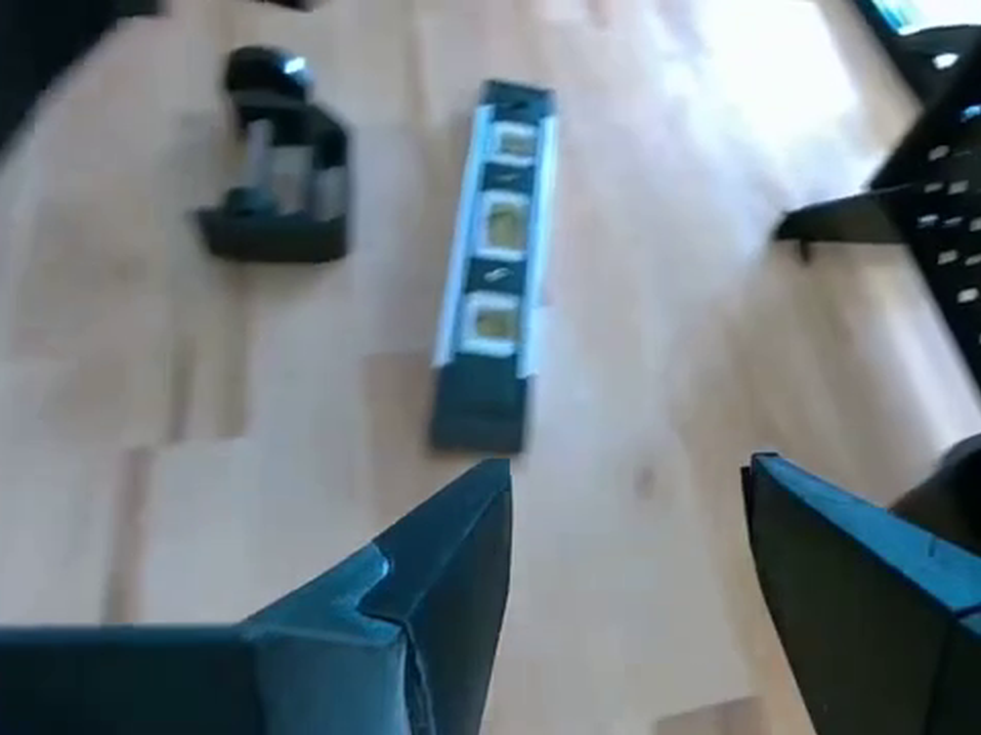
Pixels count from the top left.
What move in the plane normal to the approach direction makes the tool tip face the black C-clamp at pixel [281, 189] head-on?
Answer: Left 141mm and up 28mm
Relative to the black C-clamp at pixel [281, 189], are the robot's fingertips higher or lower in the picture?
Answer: Lower
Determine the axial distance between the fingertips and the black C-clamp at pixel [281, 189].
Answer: 209mm
